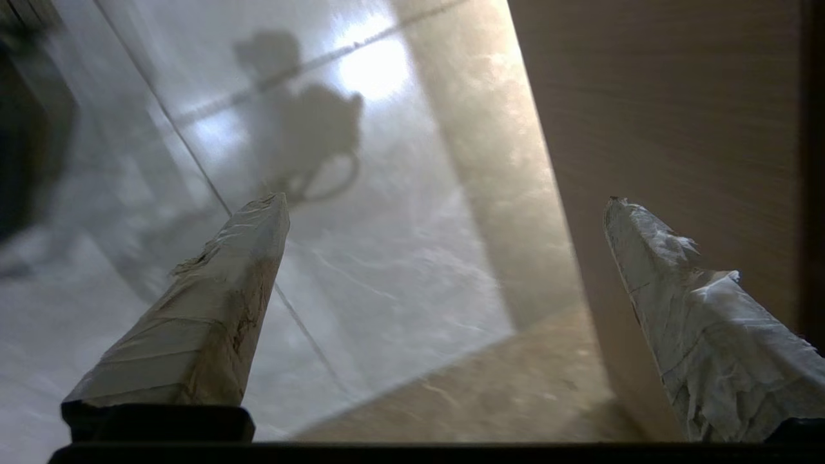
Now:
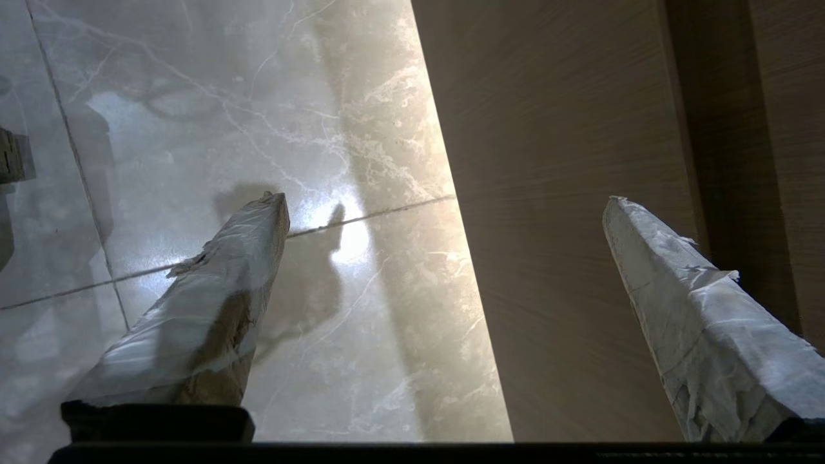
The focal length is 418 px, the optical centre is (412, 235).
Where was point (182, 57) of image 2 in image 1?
out of view
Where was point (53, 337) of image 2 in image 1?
[142, 183]
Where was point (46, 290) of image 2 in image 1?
[120, 142]
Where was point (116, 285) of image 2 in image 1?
[178, 130]
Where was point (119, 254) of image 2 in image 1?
[171, 97]
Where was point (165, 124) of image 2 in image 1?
out of view
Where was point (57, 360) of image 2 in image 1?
[152, 203]
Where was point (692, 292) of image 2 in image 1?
on the gripper
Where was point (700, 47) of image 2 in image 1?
out of view
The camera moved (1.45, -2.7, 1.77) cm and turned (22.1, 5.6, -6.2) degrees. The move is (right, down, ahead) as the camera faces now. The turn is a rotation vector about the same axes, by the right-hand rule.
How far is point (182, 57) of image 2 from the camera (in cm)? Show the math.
In image 1: out of view, so can't triangulate
Depth by eye ≈ 54.9 cm
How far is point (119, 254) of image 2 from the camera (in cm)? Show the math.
In image 1: (171, 97)
Lens distortion: small
Corrected for the turn = (171, 97) rotated by (-22.1, -5.6, 6.2) degrees = (138, 233)
Shift in y = 233 − 254 = -21 px
Pixels from centre = 233 − 235 = -2 px
Depth = (focal length × move down − pixels from centre × move ahead) ÷ shift = (418 × (-2.7) − (-2) × 1.77) ÷ (-21) = (-1128.6 − (-3.54)) ÷ (-21) = -1125.06 ÷ (-21) = 53.6 cm
